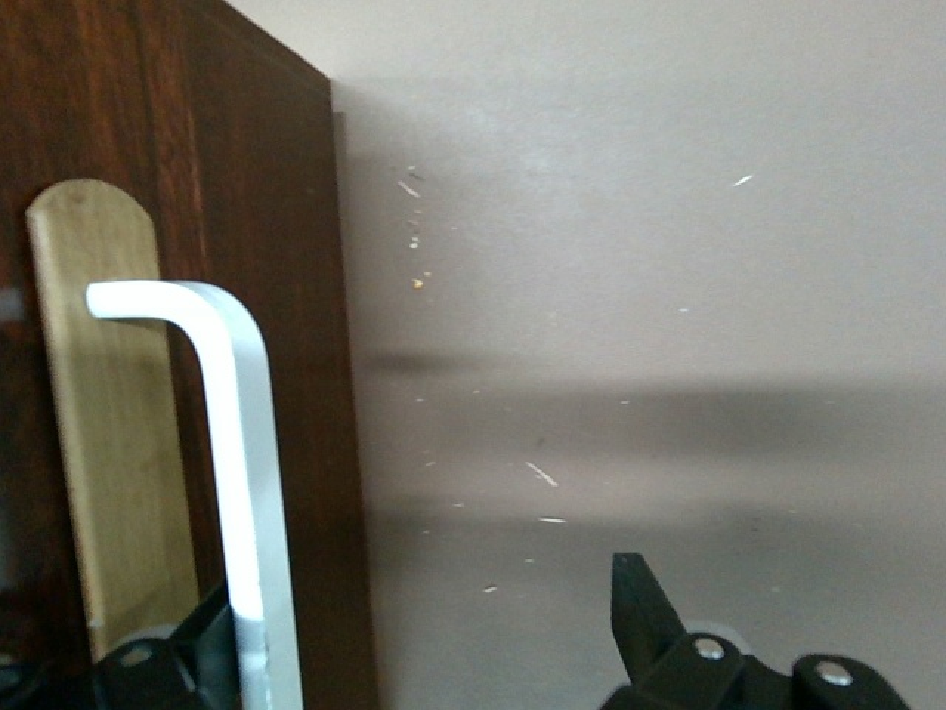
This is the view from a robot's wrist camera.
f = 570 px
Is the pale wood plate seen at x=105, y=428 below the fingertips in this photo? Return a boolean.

False

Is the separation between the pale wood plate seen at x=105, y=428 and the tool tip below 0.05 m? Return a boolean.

False

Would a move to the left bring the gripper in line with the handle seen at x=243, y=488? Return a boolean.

True

